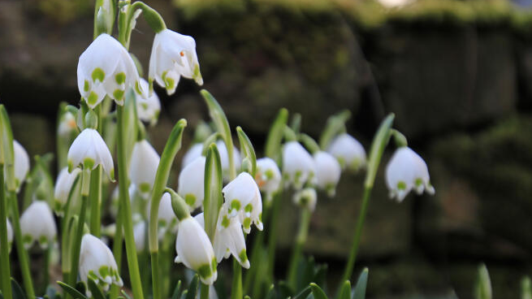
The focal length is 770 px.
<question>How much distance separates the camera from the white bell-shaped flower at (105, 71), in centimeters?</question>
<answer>The camera is 25.5 centimeters from the white bell-shaped flower at (105, 71).</answer>
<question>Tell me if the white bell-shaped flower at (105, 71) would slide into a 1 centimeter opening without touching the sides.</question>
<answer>No.</answer>
